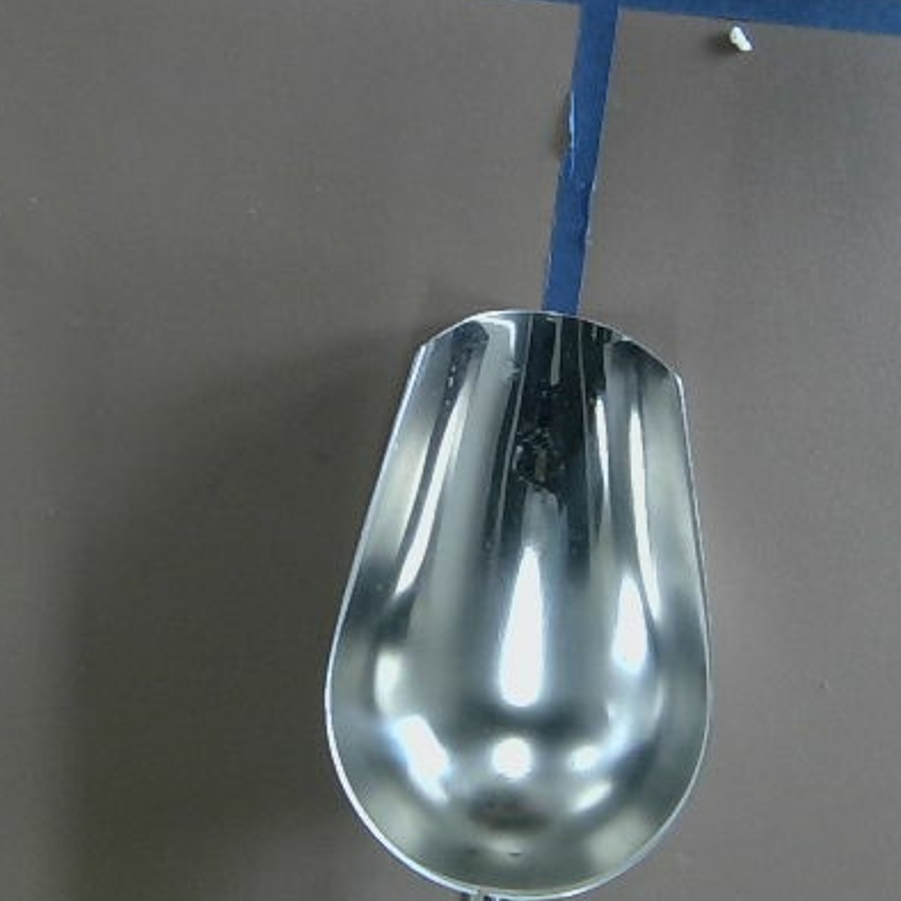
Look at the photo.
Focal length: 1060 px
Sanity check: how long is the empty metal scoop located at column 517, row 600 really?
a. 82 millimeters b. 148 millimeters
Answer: b
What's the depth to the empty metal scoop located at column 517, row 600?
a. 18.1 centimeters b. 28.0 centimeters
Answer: b
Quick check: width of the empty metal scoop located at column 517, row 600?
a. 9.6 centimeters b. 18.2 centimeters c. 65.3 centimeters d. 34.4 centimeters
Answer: a
